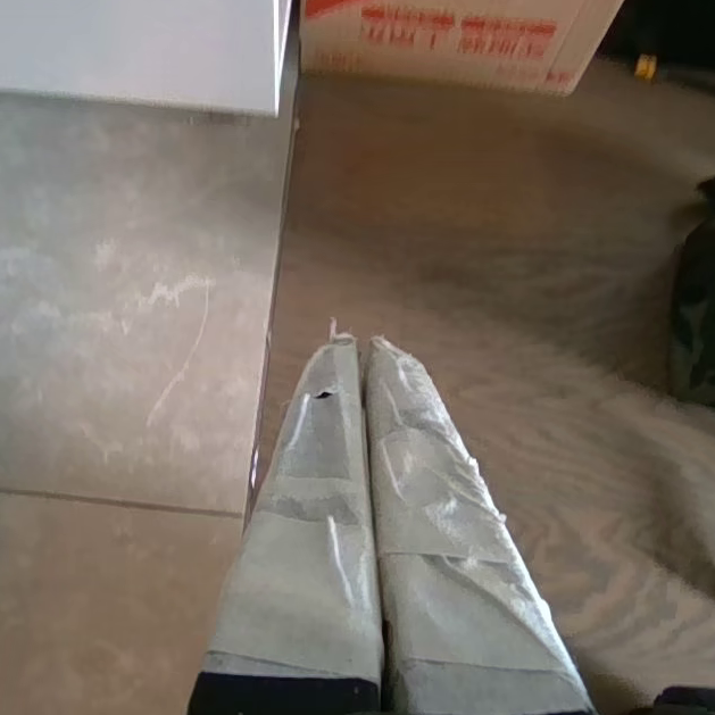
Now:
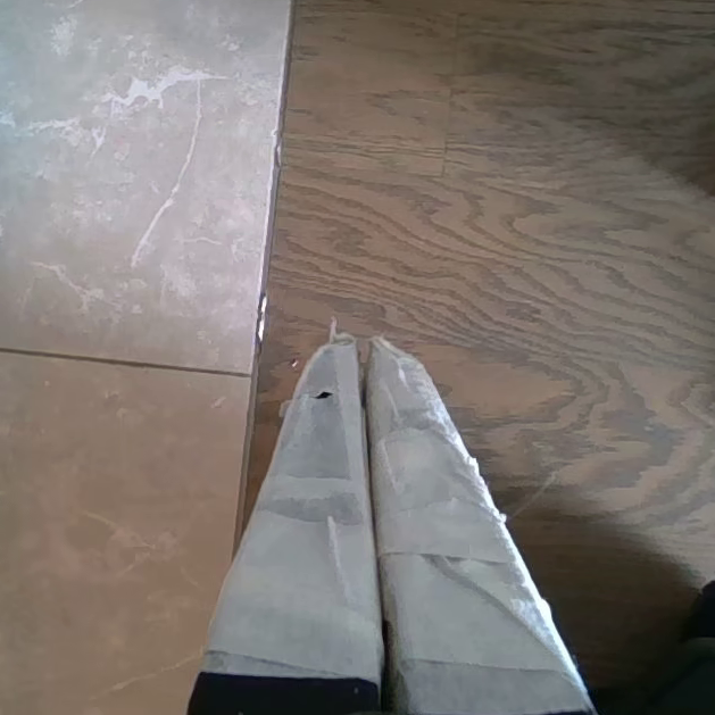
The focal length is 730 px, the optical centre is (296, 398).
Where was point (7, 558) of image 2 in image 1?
[15, 683]
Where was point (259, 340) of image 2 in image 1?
[252, 486]
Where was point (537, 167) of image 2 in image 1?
[472, 351]
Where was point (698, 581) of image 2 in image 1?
[648, 698]
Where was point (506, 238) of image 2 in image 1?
[452, 404]
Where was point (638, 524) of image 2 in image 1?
[590, 648]
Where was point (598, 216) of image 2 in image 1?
[524, 388]
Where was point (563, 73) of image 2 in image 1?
[486, 284]
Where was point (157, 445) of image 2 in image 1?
[160, 576]
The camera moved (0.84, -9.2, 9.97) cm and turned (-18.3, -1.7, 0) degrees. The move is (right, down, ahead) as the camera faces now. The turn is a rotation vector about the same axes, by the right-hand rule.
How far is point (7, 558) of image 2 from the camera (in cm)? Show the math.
Same point in image 1: (15, 683)
Lens distortion: small
With the camera's turn undone = (15, 683) rotated by (18.3, 1.7, 0) degrees = (57, 435)
Shift in y = 435 - 558 = -123 px
Pixels from centre = 435 - 398 = 37 px
Depth = (focal length · move down - pixels from centre · move ahead) / shift = (730 · (-9.2) - 37 · 9.97) / (-123) = (-6716 - 368.89) / (-123) = -7084.89 / (-123) = 57.6 cm
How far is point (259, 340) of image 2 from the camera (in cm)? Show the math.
Same point in image 1: (252, 486)
Lens distortion: small
With the camera's turn undone = (252, 486) rotated by (18.3, 1.7, 0) degrees = (273, 250)
Shift in y = 250 - 340 = -90 px
Pixels from centre = 250 - 398 = -148 px
Depth = (focal length · move down - pixels from centre · move ahead) / shift = (730 · (-9.2) - (-148) · 9.97) / (-90) = (-6716 - (-1475.56)) / (-90) = -5240.44 / (-90) = 58.2 cm
